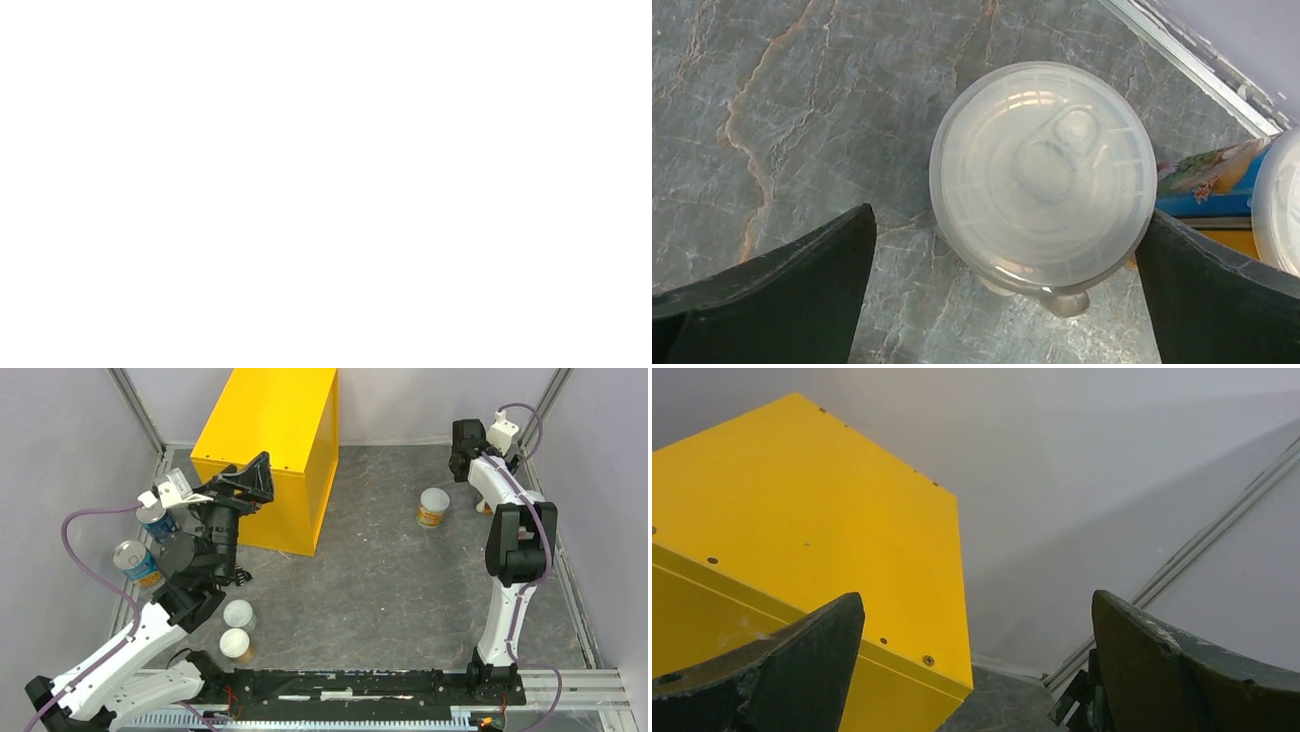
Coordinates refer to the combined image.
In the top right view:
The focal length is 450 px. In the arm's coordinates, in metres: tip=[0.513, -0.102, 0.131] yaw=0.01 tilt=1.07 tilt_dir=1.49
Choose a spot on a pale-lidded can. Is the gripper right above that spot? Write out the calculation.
Pale-lidded can: pixel (1043, 175)
Where the gripper would land: (1002, 221)
Offset right in the image ~ 0.008 m
Offset up in the image ~ 0.012 m
Image right, in the arm's axes = (cos(yaw), sin(yaw)) = (cos(0.01), sin(0.01)) = (1.000, 0.010)
Image up, in the arm's axes = (-sin(yaw), cos(yaw)) = (-0.010, 1.000)
Move = offset right * image right + offset up * image up = 0.008 * (1.000, 0.010) + 0.012 * (-0.010, 1.000) = (0.008, 0.012) m
Goal = tip + move = (0.513, -0.102) + (0.008, 0.012) = (0.521, -0.090) m
Length of the move = sqrt(0.008**2 + 0.012**2) = 0.014 m
Lined up (within 0.02 m)? 0.014 < 0.02, so yes
